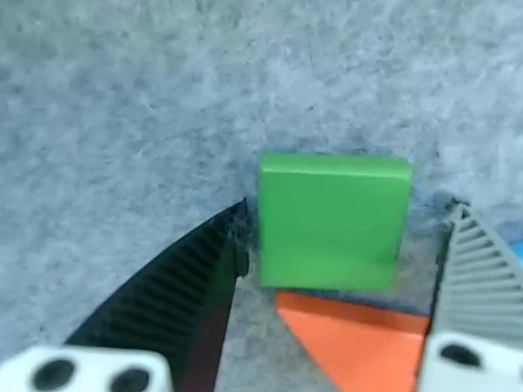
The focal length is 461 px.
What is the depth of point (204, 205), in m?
0.118
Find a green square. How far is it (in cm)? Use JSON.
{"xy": [332, 223], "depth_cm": 10.8}
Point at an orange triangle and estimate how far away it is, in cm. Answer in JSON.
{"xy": [357, 342], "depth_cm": 12.2}
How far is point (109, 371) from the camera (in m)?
0.071
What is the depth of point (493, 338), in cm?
7.9
